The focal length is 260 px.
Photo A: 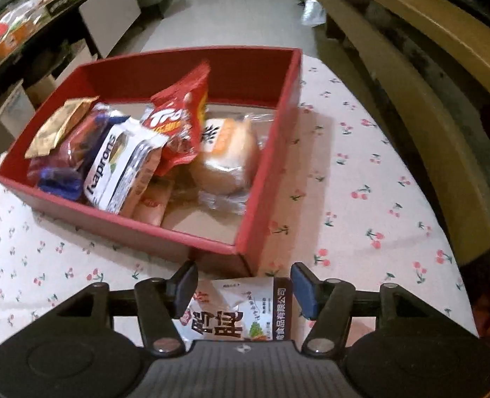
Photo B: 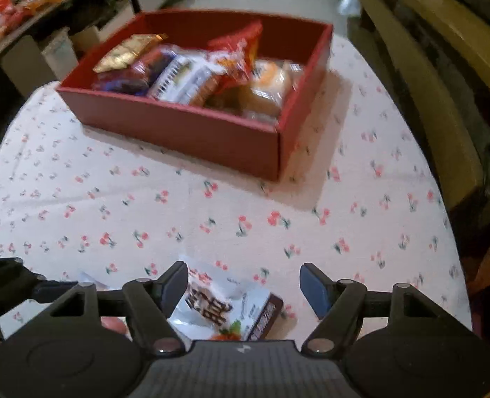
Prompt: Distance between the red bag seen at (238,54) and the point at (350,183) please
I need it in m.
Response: Approx. 0.168 metres.

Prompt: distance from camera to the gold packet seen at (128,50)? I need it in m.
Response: Approx. 0.225 metres.

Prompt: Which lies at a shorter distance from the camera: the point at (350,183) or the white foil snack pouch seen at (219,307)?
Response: The white foil snack pouch seen at (219,307).

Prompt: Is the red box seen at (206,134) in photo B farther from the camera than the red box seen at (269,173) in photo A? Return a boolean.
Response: True

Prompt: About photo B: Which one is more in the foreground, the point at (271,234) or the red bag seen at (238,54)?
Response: The point at (271,234).

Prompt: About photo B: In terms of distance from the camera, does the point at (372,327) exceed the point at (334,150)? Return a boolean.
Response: False

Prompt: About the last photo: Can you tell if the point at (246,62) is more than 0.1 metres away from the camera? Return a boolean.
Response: True

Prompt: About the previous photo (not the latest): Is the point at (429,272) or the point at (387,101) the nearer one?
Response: The point at (429,272).

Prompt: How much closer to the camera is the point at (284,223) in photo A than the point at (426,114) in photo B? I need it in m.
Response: 0.053 metres.

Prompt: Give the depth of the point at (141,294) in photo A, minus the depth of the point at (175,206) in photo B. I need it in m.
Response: -0.143 metres.

